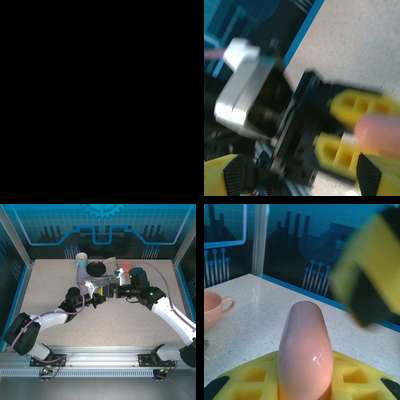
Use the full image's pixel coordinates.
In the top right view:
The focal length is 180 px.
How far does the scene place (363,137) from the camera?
10.7 cm

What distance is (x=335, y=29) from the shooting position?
574mm

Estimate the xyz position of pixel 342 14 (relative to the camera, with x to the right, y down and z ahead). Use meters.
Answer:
(0.132, -0.270, 0.572)

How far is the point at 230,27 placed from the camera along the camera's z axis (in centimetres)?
61.3

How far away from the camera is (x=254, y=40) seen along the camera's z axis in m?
0.673

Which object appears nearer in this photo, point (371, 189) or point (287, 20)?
point (371, 189)

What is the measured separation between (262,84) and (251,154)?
18.3 cm

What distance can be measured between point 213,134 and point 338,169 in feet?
0.472

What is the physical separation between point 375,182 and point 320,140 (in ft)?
0.171

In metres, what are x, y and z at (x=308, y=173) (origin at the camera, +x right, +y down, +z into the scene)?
(0.006, 0.063, 0.149)

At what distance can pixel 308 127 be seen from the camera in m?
0.146

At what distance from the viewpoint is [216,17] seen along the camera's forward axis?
0.581 meters

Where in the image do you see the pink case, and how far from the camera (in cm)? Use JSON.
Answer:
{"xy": [399, 136], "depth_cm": 9.4}

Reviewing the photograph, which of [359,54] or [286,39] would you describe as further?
[286,39]

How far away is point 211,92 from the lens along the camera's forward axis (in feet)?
0.553

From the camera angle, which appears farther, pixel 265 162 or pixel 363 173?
pixel 265 162

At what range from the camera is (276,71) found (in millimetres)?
103
